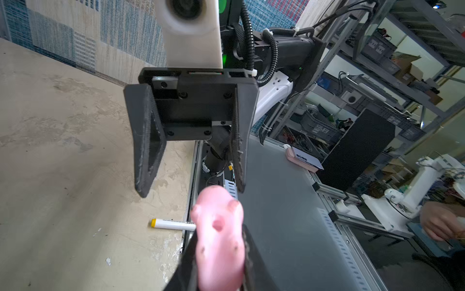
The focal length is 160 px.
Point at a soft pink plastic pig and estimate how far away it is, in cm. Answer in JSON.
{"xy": [217, 212], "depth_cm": 8.2}
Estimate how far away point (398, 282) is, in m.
0.517
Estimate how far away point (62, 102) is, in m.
0.437
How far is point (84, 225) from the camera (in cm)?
27.2
